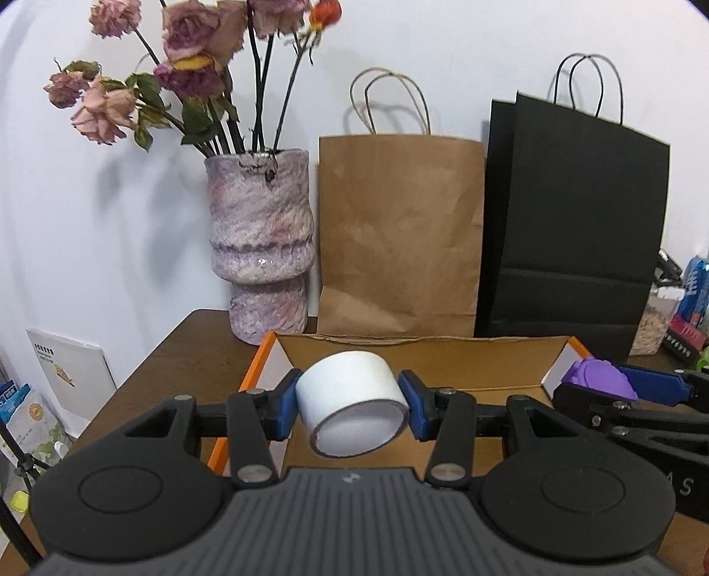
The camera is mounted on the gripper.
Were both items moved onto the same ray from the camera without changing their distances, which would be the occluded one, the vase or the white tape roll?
the vase
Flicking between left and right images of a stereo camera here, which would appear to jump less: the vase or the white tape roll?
the vase
